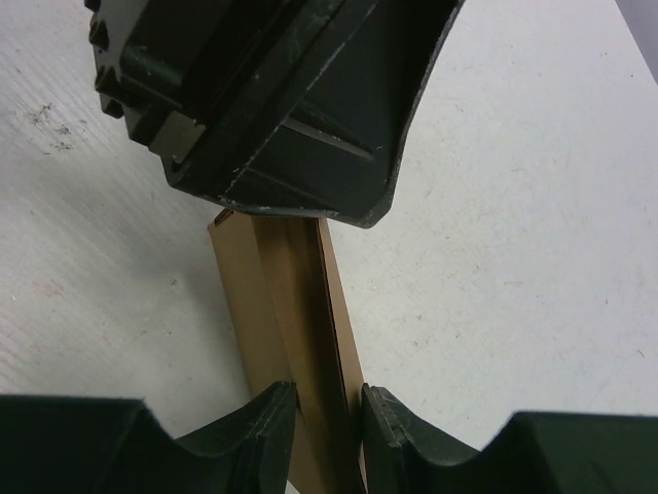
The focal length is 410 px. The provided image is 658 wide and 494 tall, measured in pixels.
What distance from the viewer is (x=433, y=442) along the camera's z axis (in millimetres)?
77

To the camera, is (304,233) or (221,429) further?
(304,233)

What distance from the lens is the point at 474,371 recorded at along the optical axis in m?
0.30

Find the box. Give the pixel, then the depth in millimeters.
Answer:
(293, 298), 138 millimeters

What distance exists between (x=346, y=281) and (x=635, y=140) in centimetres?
43.2

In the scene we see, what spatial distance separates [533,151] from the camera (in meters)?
0.36

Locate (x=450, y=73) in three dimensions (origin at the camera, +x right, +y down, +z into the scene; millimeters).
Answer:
(100, -138, 324)

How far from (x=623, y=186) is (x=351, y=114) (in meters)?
0.47

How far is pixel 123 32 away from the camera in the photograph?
0.214 ft

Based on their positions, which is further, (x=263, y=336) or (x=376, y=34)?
(x=263, y=336)

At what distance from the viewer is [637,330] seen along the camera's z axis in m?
0.42

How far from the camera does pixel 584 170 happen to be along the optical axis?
40.5 cm

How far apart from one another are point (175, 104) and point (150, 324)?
15.0 centimetres

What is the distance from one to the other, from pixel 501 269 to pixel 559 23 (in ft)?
0.93

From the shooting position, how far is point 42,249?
0.581 ft

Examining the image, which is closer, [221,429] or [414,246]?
[221,429]

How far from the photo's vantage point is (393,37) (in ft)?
0.30

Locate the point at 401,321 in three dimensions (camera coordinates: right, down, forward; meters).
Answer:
(0.050, 0.050, 0.269)
